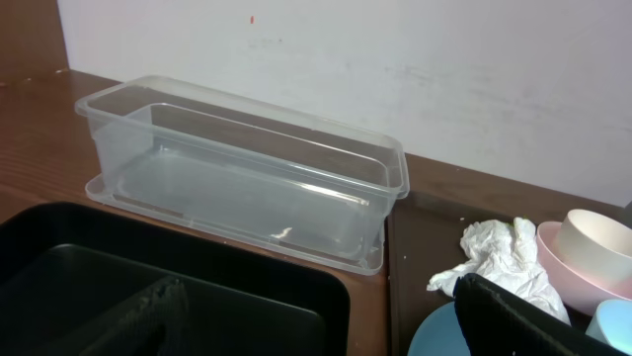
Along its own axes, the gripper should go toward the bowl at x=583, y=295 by 269 mm right and 176 mm down.
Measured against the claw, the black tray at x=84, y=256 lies left.
